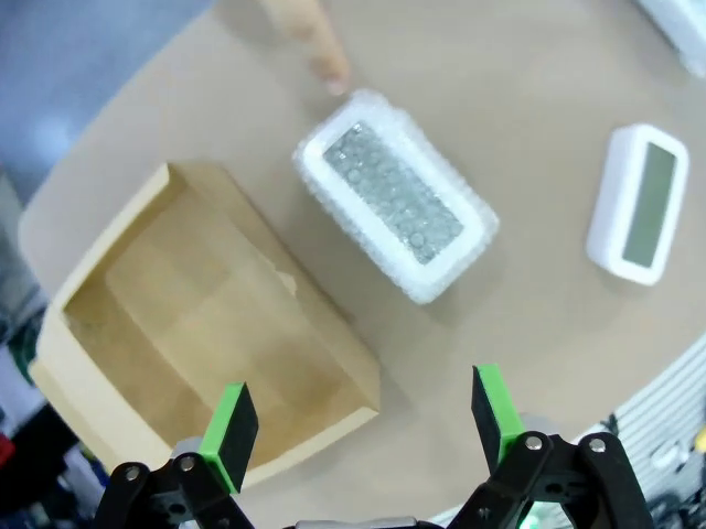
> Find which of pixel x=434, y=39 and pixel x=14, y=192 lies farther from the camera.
pixel x=14, y=192
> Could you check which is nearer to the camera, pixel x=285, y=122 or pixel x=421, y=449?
pixel x=285, y=122
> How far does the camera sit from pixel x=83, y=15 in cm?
approx. 110.4 centimetres
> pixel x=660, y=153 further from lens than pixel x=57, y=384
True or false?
false
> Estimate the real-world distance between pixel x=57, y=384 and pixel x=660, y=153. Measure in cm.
approx. 66.7 centimetres
